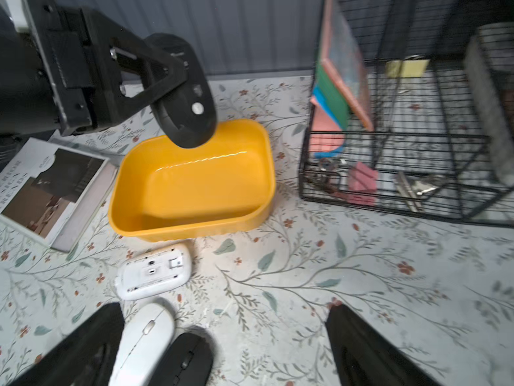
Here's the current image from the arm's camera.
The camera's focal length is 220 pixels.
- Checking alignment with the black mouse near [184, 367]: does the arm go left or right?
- left
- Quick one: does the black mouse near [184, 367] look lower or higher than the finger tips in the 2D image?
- lower
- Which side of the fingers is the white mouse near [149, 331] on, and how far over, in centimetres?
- left: 9.7 centimetres
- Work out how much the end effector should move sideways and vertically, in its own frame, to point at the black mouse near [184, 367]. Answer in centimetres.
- left: 4.8 centimetres, down: 18.9 centimetres
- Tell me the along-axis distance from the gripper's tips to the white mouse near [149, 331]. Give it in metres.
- 0.109 metres
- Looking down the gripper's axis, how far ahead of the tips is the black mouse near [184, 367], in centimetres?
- 7.6 centimetres
